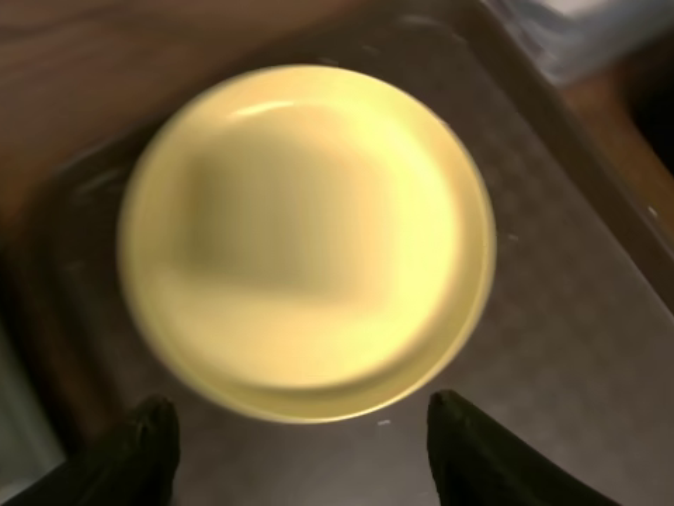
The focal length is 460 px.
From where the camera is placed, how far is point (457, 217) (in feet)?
0.827

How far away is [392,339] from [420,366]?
1.9 cm

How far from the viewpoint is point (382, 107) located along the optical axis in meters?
0.253

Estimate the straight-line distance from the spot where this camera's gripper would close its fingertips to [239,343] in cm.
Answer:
14.2

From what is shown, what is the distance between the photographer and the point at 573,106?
0.917 feet

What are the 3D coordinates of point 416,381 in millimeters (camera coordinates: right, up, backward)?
(38, -63, -228)

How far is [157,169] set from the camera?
233 mm

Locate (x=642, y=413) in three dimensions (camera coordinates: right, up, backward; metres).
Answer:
(0.154, -0.082, -0.244)

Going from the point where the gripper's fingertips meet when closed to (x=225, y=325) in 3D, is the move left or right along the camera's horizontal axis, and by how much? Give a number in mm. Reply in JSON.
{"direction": "left", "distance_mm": 48}

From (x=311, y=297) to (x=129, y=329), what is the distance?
0.096 m

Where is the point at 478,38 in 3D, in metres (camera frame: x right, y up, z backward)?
(0.083, 0.127, -0.277)

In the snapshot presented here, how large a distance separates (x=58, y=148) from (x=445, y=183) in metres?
0.219

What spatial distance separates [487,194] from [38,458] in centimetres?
26.5

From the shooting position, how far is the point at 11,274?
0.229 meters

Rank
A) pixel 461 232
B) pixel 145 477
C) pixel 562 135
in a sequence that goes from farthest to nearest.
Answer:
1. pixel 562 135
2. pixel 461 232
3. pixel 145 477

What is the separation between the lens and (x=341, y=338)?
0.779ft

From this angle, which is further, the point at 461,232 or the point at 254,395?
the point at 461,232

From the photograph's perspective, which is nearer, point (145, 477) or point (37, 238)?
point (145, 477)

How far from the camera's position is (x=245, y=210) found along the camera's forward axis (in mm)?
246

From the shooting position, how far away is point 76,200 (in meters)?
0.240

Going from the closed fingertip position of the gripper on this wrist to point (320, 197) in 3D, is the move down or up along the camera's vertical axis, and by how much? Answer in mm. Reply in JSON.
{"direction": "up", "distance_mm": 64}

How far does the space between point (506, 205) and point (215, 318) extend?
6.66 inches

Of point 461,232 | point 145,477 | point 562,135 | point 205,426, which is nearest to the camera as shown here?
point 145,477

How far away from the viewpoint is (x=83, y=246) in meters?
0.235

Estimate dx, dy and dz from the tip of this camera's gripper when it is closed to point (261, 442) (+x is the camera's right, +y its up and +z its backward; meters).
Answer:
(-0.028, -0.060, -0.129)

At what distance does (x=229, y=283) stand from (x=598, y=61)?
0.252 m

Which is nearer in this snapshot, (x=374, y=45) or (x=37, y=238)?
(x=37, y=238)
